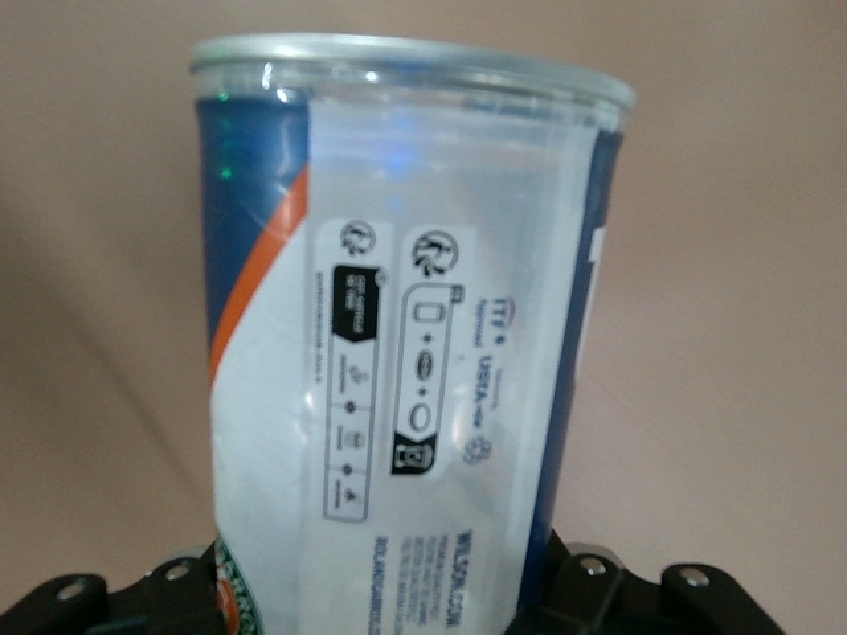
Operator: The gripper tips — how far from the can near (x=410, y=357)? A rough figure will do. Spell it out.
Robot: ten centimetres
